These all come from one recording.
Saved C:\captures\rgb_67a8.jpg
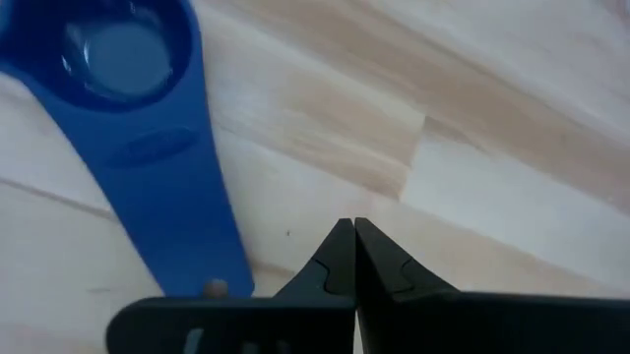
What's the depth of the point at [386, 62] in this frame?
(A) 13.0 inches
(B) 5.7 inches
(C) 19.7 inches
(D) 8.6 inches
B
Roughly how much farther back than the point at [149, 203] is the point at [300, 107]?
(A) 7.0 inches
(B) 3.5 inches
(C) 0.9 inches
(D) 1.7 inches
C
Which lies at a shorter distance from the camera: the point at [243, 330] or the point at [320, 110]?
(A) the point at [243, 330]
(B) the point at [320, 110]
A
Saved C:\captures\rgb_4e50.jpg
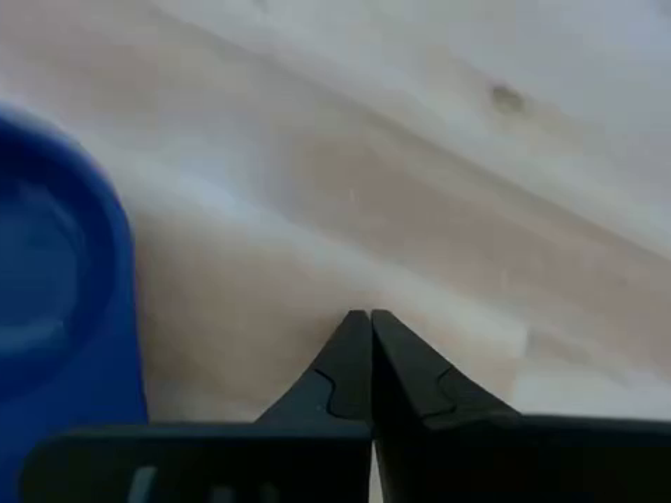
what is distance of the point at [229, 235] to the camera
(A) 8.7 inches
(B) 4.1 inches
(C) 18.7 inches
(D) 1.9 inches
B
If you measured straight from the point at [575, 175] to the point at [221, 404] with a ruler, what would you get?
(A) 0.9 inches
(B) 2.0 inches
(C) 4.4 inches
C
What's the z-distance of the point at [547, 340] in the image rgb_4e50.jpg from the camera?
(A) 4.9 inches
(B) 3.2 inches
A
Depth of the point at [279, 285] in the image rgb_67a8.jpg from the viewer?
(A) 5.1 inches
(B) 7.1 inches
A
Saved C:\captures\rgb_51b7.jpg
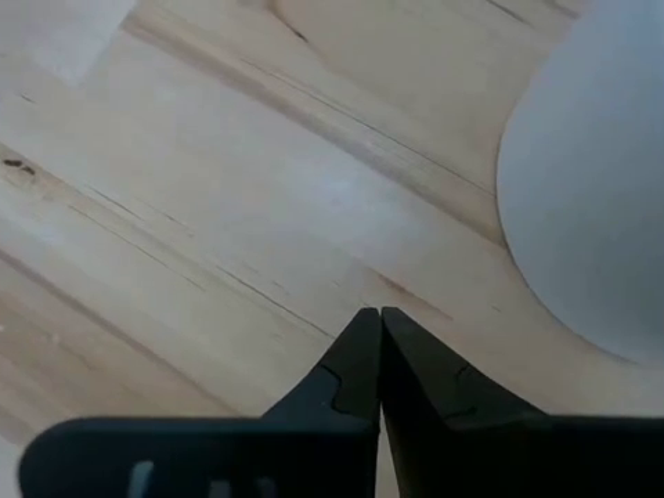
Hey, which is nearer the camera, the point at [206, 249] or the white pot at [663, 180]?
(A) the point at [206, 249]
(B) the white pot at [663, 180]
B
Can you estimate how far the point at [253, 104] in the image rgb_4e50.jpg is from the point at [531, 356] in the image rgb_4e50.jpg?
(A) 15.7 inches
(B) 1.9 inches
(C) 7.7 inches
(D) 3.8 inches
D
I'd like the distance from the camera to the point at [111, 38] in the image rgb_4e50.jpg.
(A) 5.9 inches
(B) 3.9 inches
B
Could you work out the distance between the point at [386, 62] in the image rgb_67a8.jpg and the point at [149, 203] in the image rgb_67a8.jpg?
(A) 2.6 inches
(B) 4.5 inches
B
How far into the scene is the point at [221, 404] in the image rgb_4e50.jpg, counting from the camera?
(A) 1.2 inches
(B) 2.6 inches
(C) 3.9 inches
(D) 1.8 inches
C
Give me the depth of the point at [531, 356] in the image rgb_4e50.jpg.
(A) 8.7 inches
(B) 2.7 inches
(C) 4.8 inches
C
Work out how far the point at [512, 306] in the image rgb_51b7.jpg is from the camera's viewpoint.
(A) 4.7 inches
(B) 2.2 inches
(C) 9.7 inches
A
